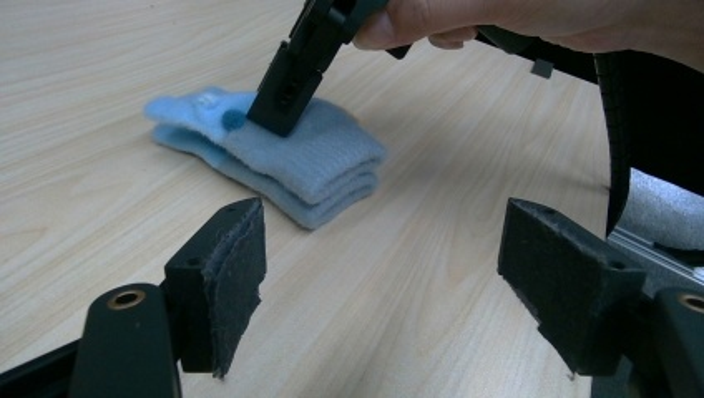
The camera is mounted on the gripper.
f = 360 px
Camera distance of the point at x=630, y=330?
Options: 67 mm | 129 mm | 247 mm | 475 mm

67 mm

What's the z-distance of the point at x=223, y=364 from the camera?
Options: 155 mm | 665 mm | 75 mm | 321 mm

75 mm

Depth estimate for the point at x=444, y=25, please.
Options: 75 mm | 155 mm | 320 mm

155 mm

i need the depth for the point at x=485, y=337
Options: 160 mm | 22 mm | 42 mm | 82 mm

160 mm

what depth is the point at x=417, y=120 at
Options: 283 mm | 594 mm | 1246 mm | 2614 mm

283 mm

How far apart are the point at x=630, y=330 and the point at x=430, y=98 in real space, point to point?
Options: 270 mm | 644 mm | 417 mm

270 mm

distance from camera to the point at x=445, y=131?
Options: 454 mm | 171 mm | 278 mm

278 mm

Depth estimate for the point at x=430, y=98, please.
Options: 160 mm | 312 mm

312 mm

